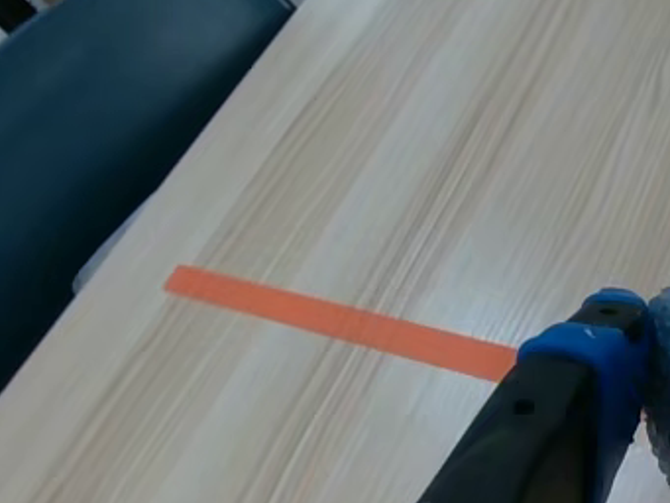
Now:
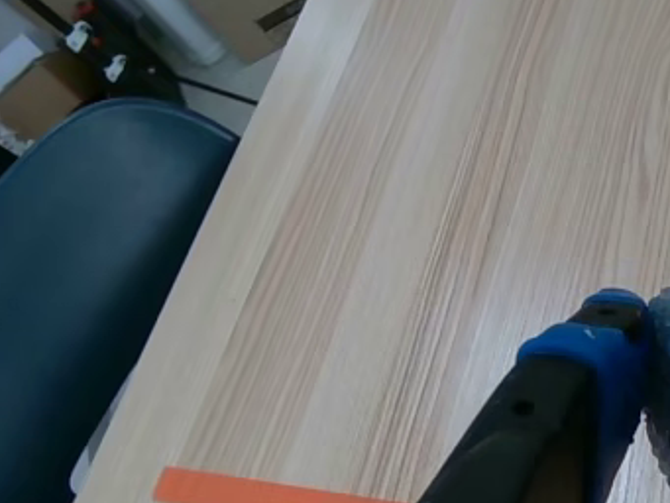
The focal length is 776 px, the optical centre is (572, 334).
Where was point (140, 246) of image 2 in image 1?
[186, 81]
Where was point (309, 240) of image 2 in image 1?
[348, 100]
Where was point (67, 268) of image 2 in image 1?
[117, 84]
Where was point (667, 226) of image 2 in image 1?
[668, 136]
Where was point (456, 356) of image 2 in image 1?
[464, 210]
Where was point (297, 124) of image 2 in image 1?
[354, 4]
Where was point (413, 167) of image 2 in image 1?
[454, 56]
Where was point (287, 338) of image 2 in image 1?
[313, 176]
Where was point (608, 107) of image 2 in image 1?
[637, 35]
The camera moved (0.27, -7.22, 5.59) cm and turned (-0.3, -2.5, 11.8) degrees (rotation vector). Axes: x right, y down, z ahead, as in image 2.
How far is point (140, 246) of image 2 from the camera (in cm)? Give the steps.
Match in image 1: (186, 81)
Lens distortion: small
Corrected for the turn = (186, 81) rotated by (0.3, 2.5, -11.8) degrees = (184, 161)
Disparity in y = 161 − 246 = -85 px
Pixels from centre = 161 − 334 = -173 px
Depth = (focal length × move down − pixels from centre × move ahead) ÷ disparity = (776 × (-7.22) − (-173) × 5.59) ÷ (-85) = (-5602.72 − (-967.07)) ÷ (-85) = -4635.65 ÷ (-85) = 54.5 cm
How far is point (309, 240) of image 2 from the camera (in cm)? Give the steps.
Match in image 1: (348, 100)
Lens distortion: small
Corrected for the turn = (348, 100) rotated by (0.3, 2.5, -11.8) degrees = (341, 145)
Disparity in y = 145 − 240 = -95 px
Pixels from centre = 145 − 334 = -189 px
Depth = (focal length × move down − pixels from centre × move ahead) ÷ disparity = (776 × (-7.22) − (-189) × 5.59) ÷ (-95) = (-5602.72 − (-1056.51)) ÷ (-95) = -4546.21 ÷ (-95) = 47.9 cm
